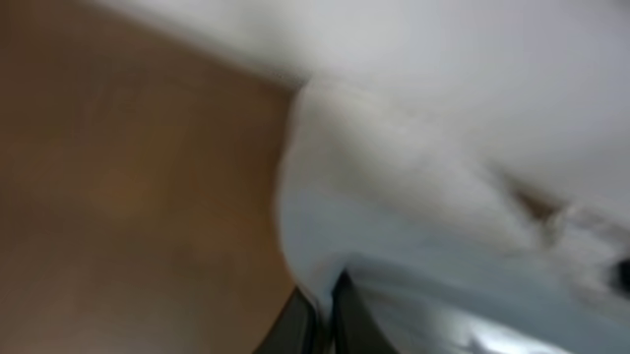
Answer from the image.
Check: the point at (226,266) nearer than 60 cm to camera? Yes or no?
Yes.
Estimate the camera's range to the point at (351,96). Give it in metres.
Close to 0.622 m.
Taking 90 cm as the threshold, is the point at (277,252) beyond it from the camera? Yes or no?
No.
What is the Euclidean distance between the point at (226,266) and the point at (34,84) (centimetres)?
Roughly 39.5 cm.
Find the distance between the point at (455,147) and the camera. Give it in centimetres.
Roughly 66.4 cm from the viewpoint.
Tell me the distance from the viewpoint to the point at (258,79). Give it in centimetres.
The camera is 59.1 cm from the point at (258,79).
